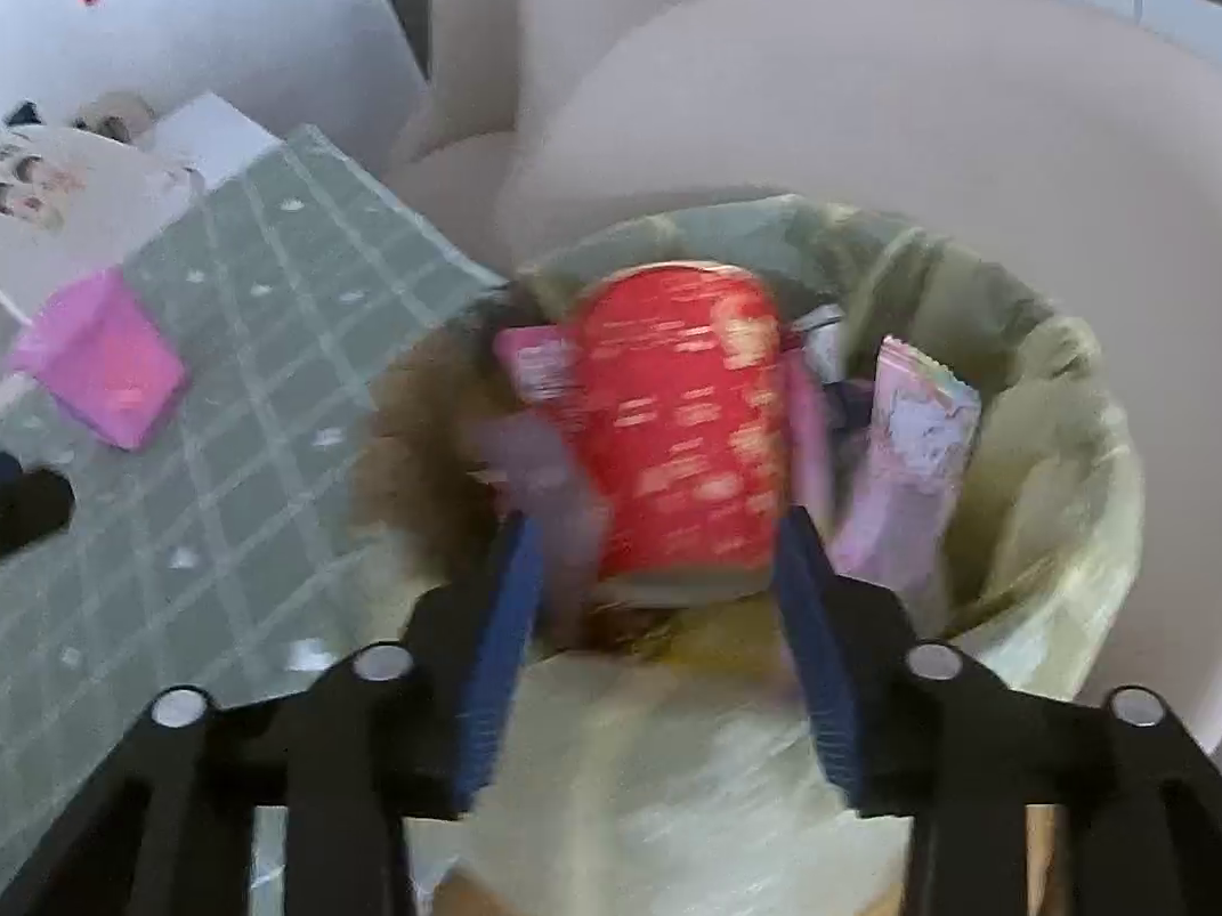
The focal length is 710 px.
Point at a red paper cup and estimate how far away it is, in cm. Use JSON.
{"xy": [688, 432], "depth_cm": 17.7}
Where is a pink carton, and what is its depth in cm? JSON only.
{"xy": [100, 370], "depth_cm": 30.8}
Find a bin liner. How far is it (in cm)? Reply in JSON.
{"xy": [1065, 387], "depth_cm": 17.3}
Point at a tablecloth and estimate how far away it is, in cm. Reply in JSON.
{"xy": [243, 318], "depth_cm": 40.4}
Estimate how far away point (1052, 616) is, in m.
0.119
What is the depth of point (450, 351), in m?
0.228
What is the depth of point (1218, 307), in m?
0.180
